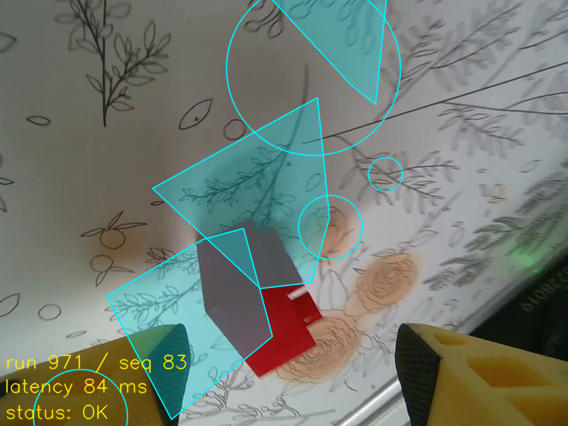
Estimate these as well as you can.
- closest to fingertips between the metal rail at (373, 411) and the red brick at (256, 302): red brick
